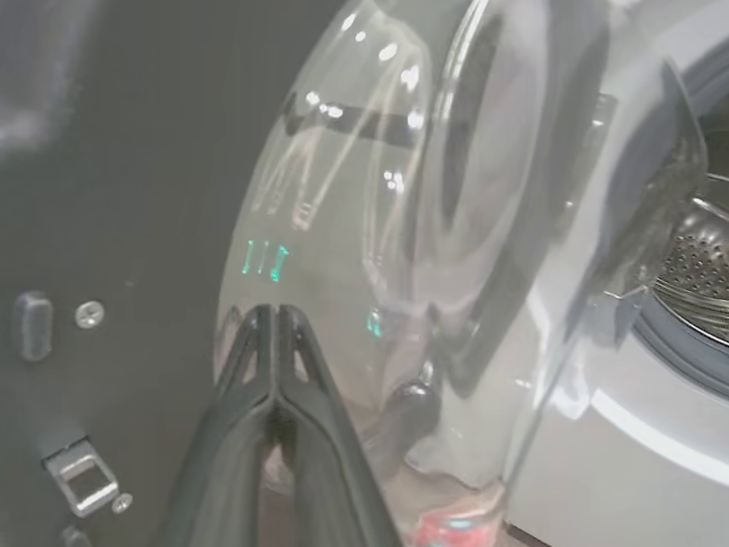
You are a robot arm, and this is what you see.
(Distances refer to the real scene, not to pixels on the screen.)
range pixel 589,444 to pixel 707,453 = 10.2 cm.
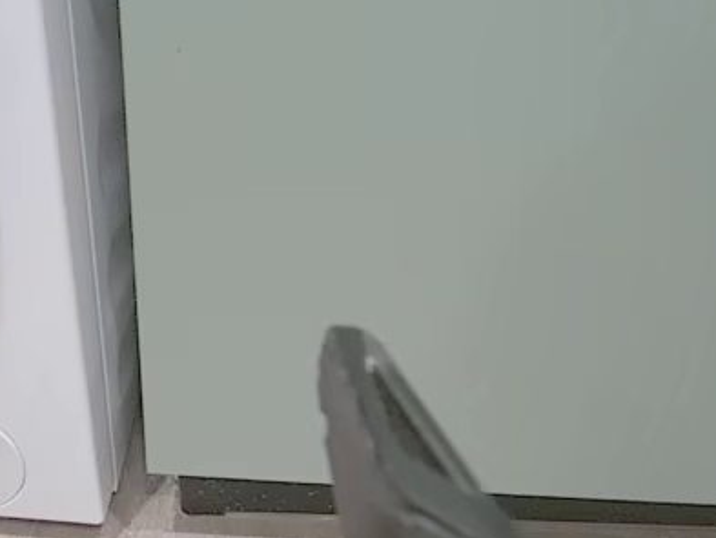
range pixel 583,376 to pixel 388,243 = 16.7 cm.
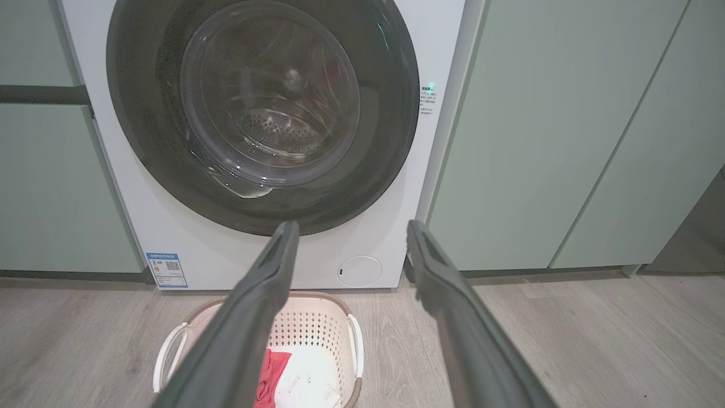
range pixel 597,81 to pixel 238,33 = 67.8 cm.
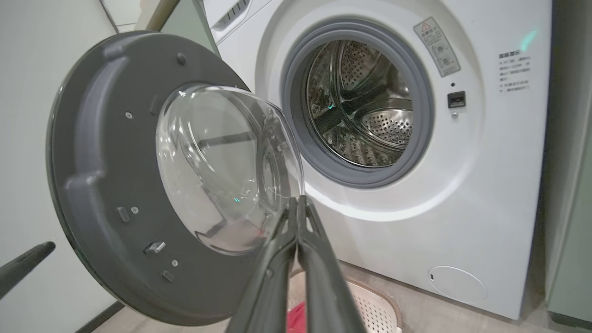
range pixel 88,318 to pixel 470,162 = 140.7 cm.
